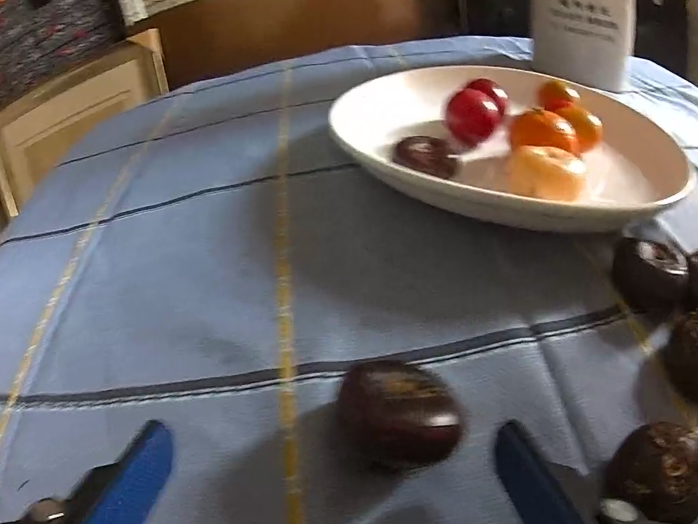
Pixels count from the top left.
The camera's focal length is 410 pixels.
With focus locked on the white thermos jug, does the dark round fruit at pixel (403,420) sit in front of the focus or behind the focus?
1) behind the focus
2) in front of the focus
-> 2
Suppose one were moved onto the camera's line of sight to the other, both keeping their distances. Which of the white thermos jug or the dark round fruit at pixel (403,420) would do the blocking?
1) the dark round fruit
2) the white thermos jug
-> 1
To tow the white thermos jug closer to the centre of the photo, which side of it should the rope be tied to, right or left?
1) left
2) right
-> 1
Asked to hand over the left-hand one of the two as seen in the picture, which would you give, the white thermos jug or the dark round fruit at pixel (403,420)?
1) the white thermos jug
2) the dark round fruit
-> 2
If you slide a card upward over the picture from the bottom, which of the white thermos jug or the dark round fruit at pixel (403,420) disappears sooner?
1) the dark round fruit
2) the white thermos jug
-> 1
